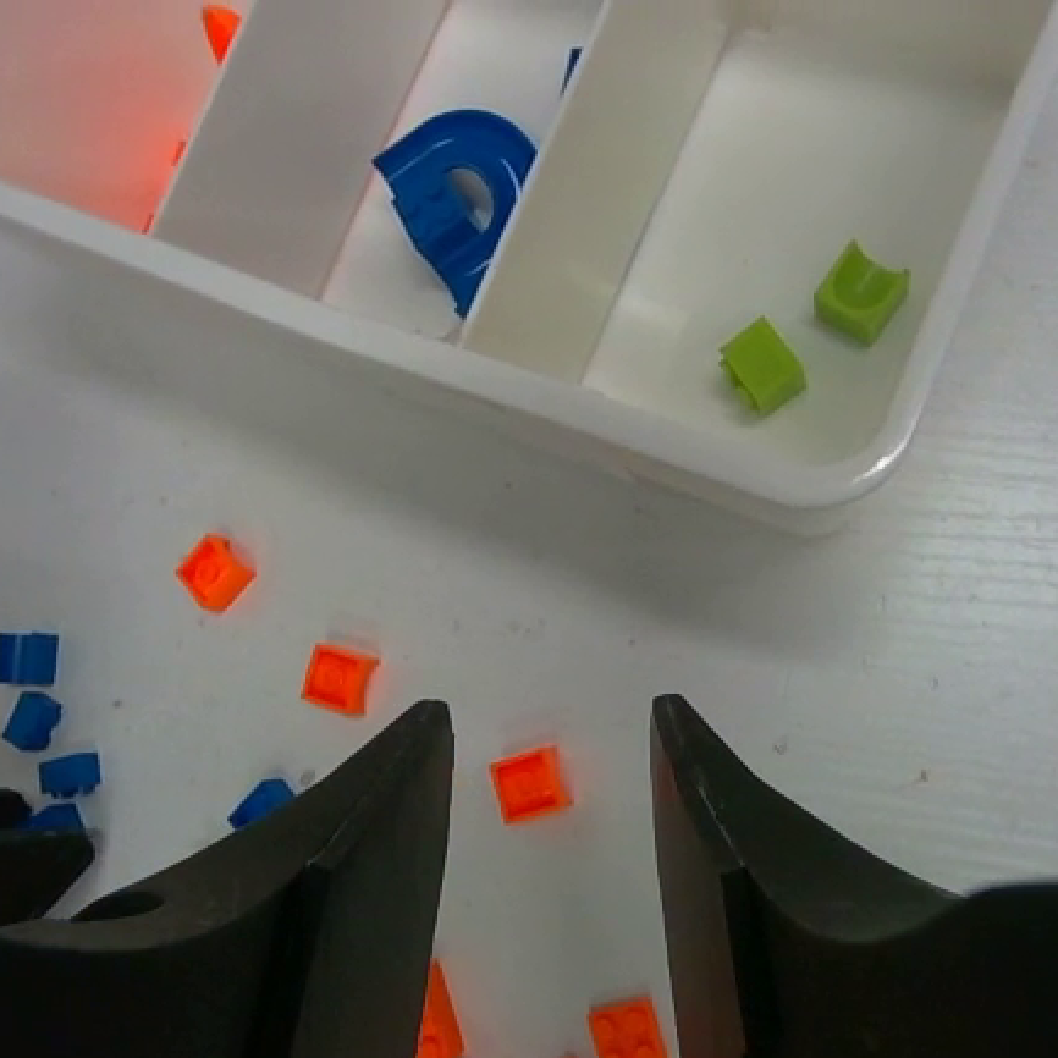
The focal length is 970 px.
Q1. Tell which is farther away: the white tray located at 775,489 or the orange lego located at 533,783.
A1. orange lego

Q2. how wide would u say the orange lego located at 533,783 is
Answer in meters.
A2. 0.019

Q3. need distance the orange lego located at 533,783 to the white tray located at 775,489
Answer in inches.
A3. 4.8

